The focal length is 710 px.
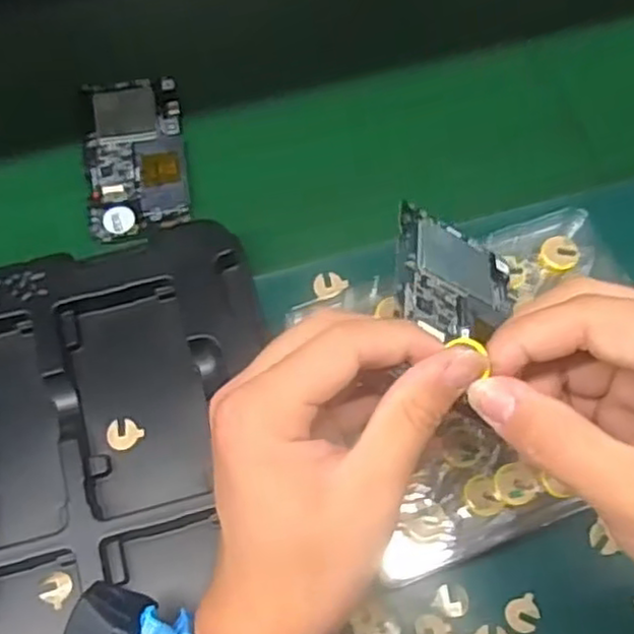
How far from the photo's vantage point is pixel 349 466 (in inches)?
9.77

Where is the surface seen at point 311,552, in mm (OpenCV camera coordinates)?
(-2, 84, 240)

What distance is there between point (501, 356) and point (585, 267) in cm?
15.6

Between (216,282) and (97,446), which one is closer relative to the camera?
(97,446)

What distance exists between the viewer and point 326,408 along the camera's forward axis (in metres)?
0.297

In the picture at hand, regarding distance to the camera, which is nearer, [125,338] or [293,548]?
[293,548]

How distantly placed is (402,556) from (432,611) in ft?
0.133

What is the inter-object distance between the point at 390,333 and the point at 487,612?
0.186 metres

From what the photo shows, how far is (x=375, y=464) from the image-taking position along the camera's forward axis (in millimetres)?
248

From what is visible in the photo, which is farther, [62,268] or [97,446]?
[62,268]

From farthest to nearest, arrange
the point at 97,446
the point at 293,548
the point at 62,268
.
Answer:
the point at 62,268
the point at 97,446
the point at 293,548

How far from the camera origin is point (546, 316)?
0.827ft

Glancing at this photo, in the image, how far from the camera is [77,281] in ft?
1.383

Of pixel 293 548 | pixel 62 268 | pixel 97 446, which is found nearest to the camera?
pixel 293 548

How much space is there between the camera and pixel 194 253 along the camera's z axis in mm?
434

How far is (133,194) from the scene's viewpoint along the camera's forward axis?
0.481m

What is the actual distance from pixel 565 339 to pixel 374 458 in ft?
0.255

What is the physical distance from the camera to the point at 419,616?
0.351 m

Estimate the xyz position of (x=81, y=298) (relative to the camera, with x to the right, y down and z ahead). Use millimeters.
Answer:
(-137, -9, 418)

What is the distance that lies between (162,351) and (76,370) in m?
0.049

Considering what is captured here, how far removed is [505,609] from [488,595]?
0.44 inches

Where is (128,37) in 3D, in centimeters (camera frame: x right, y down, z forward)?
(-18.8, -27.0, 75.7)

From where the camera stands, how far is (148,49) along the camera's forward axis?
766 mm
